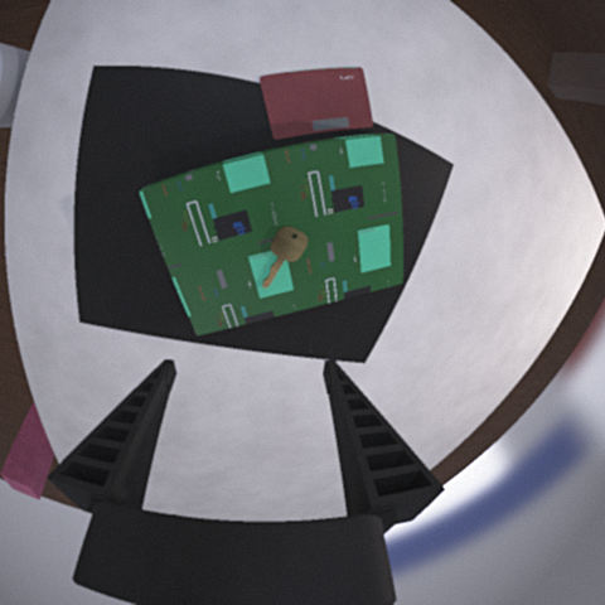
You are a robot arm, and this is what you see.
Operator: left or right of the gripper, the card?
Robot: Right!
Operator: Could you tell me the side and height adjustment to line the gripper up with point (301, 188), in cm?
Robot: Needs 3.5 centimetres right and 9.1 centimetres up to point at point (301, 188).
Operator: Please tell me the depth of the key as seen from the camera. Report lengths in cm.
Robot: Maybe 20.7 centimetres.
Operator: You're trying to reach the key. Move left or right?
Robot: My answer: right.
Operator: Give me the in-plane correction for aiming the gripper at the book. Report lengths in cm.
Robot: Jog 0.9 centimetres right and 8.4 centimetres up.
